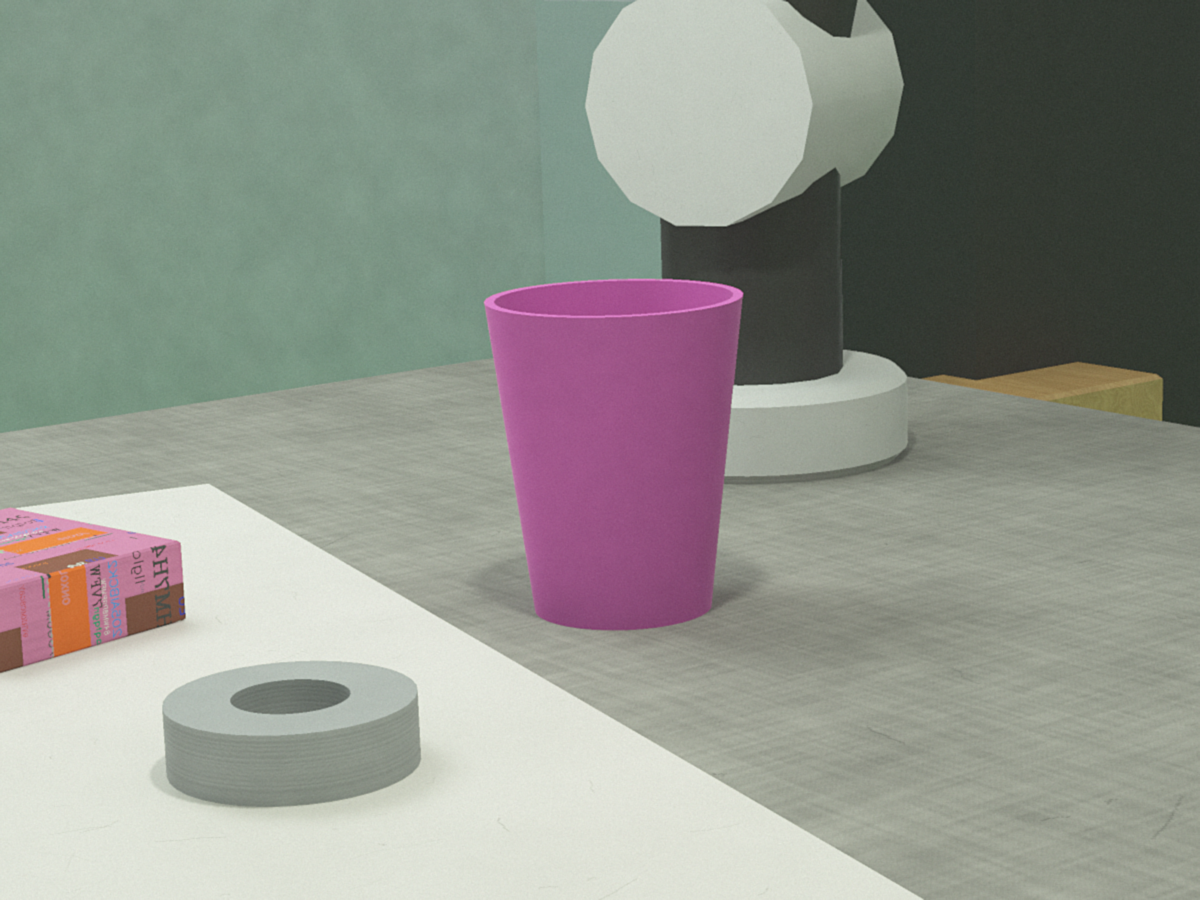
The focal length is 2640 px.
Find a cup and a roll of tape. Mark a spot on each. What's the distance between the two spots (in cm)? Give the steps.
Cup: pixel (618, 442), depth ≈ 80.8 cm
Roll of tape: pixel (282, 751), depth ≈ 67.0 cm
Gap across the image ≈ 11.7 cm
Depth gap = 80.8 - 67.0 = 13.8 cm
Distance = √(gap across the image² + depth gap²) = √(11.7² + 13.8²) = 18.1 cm
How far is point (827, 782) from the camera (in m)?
0.679
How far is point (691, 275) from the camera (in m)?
1.046
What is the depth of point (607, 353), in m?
0.799
